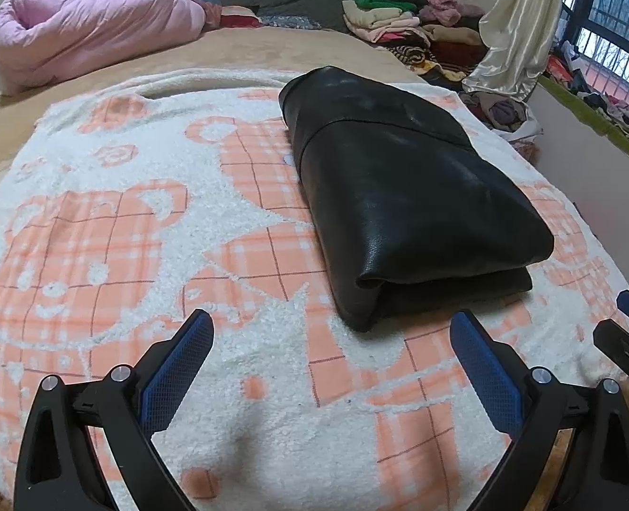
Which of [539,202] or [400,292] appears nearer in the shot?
[400,292]

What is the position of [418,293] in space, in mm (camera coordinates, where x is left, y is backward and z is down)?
(-81, -218, 31)

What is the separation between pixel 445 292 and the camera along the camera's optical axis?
0.23 m

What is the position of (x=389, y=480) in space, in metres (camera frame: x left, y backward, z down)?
(-0.045, -0.141, 0.146)

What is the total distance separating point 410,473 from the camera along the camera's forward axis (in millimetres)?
144

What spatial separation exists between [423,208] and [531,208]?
0.12m

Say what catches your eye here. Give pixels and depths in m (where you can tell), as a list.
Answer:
- white-and-orange bear-patterned fleece blanket [141,235]: 0.232 m
- fleecy white blanket [255,406]: 0.162 m
- black leather garment [406,198]: 0.186 m
- pale pink quilt [94,32]

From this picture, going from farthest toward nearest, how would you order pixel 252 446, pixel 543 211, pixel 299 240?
pixel 543 211 > pixel 299 240 > pixel 252 446

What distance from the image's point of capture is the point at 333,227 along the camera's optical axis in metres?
0.20

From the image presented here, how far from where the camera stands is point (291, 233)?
0.867 ft

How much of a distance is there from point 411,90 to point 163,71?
670 mm

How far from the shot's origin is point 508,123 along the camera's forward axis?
120.3 cm

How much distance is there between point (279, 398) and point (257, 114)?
0.41 m

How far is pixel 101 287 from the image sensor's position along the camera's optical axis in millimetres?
190

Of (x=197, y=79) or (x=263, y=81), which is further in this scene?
(x=263, y=81)

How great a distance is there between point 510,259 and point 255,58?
832 mm

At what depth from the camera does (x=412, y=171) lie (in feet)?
0.67

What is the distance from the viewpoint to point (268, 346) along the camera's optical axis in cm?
18.8
